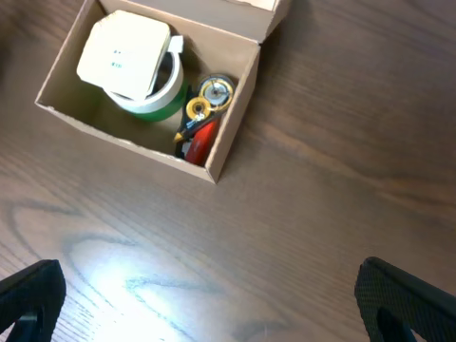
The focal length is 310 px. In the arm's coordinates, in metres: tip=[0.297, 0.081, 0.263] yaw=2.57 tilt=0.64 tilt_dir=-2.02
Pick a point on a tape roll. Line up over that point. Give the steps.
Tape roll: pixel (161, 104)
Where the gripper would land: (229, 247)
Gap right in the picture ≈ -0.072 m
Gap up in the picture ≈ 0.154 m
Picture right, in the arm's axes = (cos(yaw), sin(yaw)) = (cos(2.57), sin(2.57)) = (-0.841, 0.541)
Picture up, in the arm's axes = (-sin(yaw), cos(yaw)) = (-0.541, -0.841)
Move = gap right × picture right + gap up × picture up = -0.072 × (-0.841, 0.541) + 0.154 × (-0.541, -0.841) = (-0.023, -0.168) m
New position = tip + move = (0.297, 0.081) + (-0.023, -0.168) = (0.274, -0.087) m
Length of the move = √((-0.023)² + (-0.168)²) = 0.170 m
Lined up before the move (within 0.02 m)? 0.170 ≥ 0.02, so no
